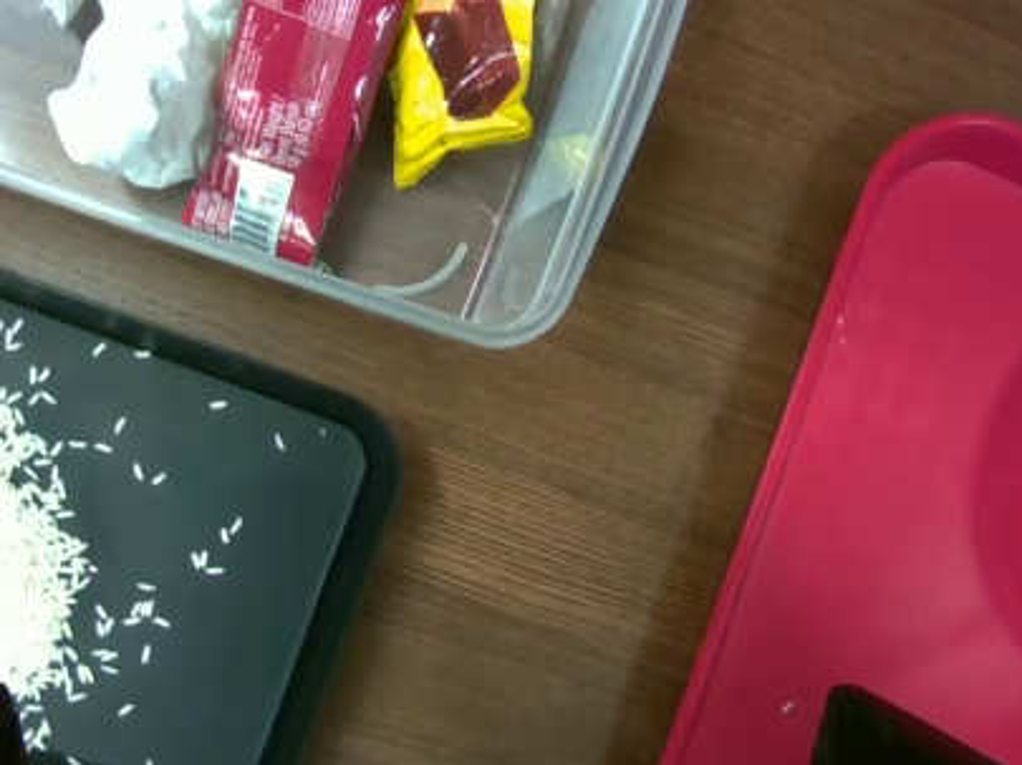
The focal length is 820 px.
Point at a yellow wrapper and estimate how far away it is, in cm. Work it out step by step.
Location: (463, 71)
Edges: (392, 83), (526, 83)
Apparent size = 526 - 392 = 134 px
Actual size: about 4.5 cm
Distance from the camera = focal length * actual size / apparent size = 820 * 4.5 / 134 = 27.5 cm
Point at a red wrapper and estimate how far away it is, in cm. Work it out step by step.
Location: (288, 107)
Edges: (221, 82), (362, 127)
Apparent size = sqrt((362 - 221)^2 + (127 - 82)^2) = 148 px
Actual size: about 4.6 cm
Distance from the camera = focal length * actual size / apparent size = 820 * 4.6 / 148 = 25.5 cm
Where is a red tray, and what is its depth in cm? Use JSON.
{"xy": [879, 486], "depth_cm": 32.4}
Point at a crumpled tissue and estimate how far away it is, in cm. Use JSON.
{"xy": [145, 82], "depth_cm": 23.8}
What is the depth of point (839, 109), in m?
0.321
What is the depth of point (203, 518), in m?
0.294
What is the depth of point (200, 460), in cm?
29.3
